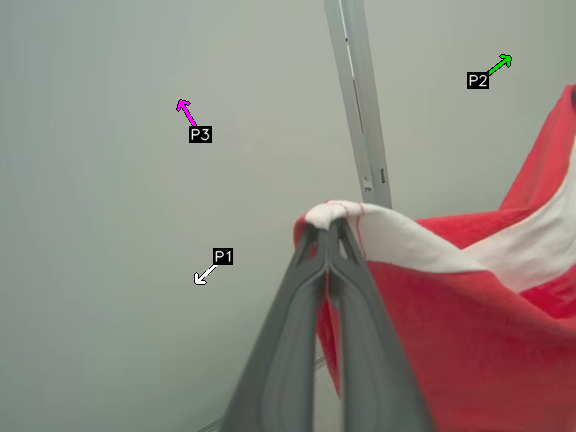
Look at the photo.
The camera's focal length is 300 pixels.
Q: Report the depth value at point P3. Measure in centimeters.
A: 44.7 centimetres.
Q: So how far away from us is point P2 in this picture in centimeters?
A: 59.4 centimetres.
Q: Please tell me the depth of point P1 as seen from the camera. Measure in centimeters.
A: 55.8 centimetres.
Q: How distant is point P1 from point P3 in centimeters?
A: 31.6 centimetres.
